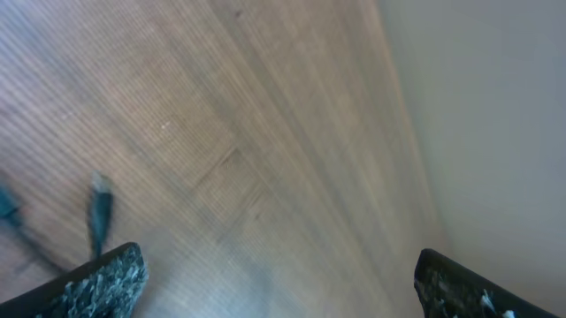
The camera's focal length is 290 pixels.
- pixel (261, 143) vs pixel (483, 73) nearer camera: pixel (261, 143)
- camera depth of pixel (67, 18) (meters): 0.12
- point-to-point distance pixel (286, 243)–pixel (67, 18) (meters): 0.18
- 3D dist pixel (483, 73) to pixel (353, 41) (meters): 0.18
- pixel (286, 243) distance to camera (meters): 0.21
- pixel (361, 117) camera range (meters): 0.31
